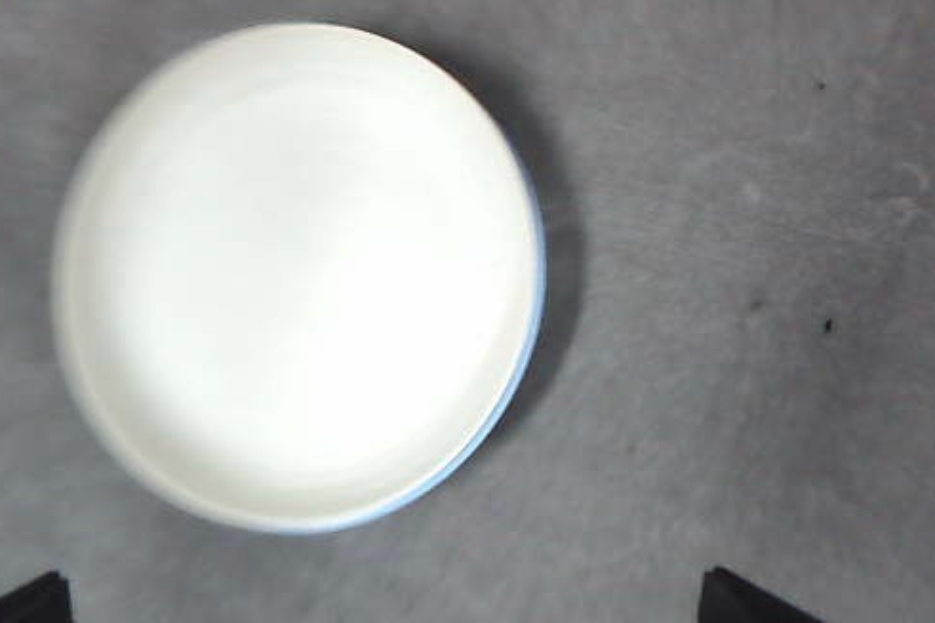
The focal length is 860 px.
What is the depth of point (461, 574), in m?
0.336
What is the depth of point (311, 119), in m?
0.365
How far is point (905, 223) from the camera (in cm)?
29.4
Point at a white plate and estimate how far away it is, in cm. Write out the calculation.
Position in the image: (299, 265)
Edge pixels: (298, 25), (298, 530)
Apparent size = 530 - 25 = 505 px
Actual size ≈ 20.5 cm
Distance = focal length · actual size / apparent size = 860 · 20.5 / 505 = 34.9 cm
